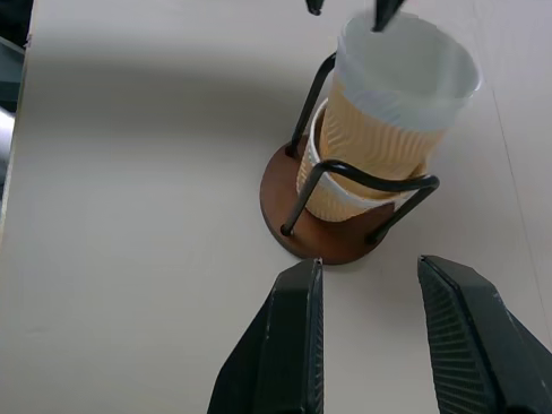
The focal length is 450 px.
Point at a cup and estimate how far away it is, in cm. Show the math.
Position in the image: (432, 76)
Endpoints: (334, 75), (455, 115)
Size in the image = sqrt((455 - 334)^2 + (115 - 75)^2) = 127 px
True size: about 6.0 cm
Distance from the camera = focal length * true size / size in the image = 450 * 6.0 / 127 = 21.3 cm
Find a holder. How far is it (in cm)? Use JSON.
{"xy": [342, 242], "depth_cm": 29.9}
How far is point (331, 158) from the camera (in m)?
0.238
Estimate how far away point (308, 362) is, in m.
0.065
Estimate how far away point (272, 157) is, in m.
0.319
